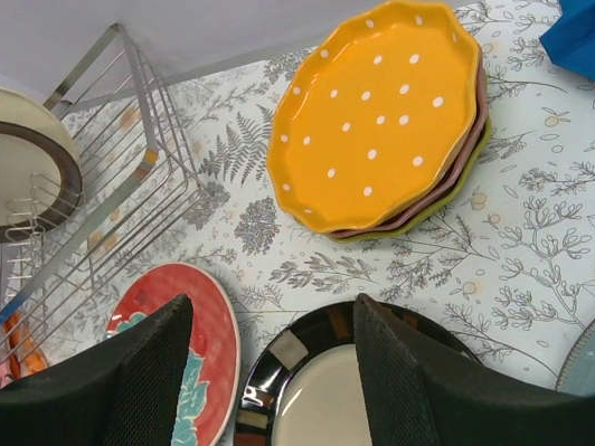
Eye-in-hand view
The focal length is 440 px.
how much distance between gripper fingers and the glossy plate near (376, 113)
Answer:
~0.253 m.
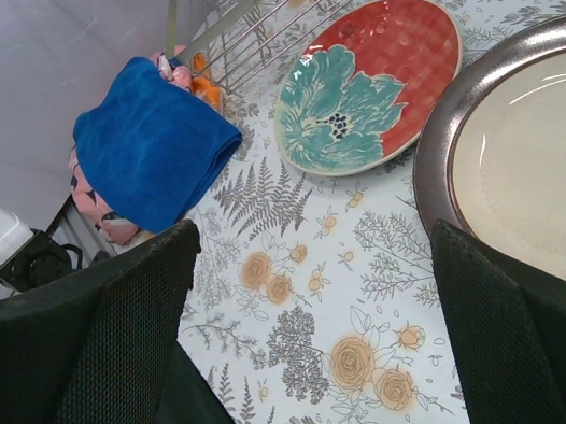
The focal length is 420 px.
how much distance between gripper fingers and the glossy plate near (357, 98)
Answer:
~0.316 m.
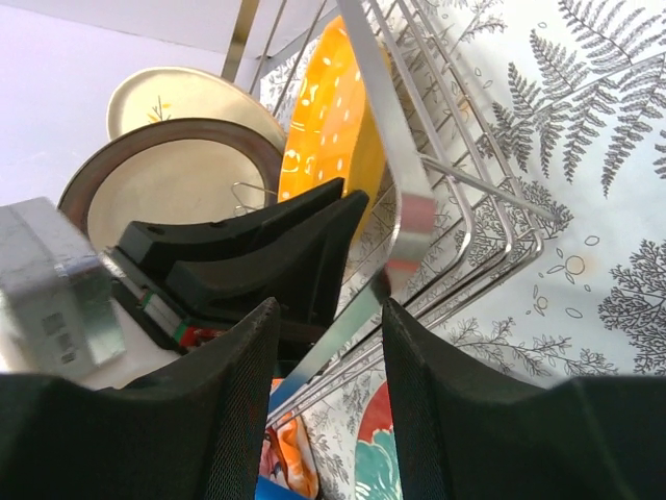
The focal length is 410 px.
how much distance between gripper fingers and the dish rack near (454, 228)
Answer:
~0.140 m.
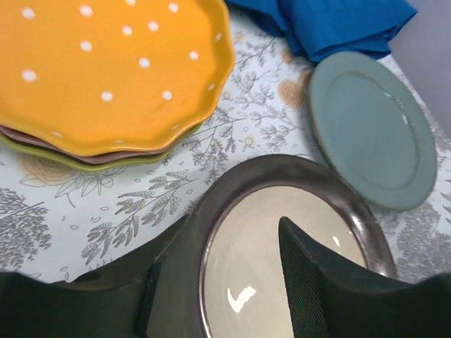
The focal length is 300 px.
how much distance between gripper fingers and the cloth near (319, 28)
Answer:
~0.302 m.
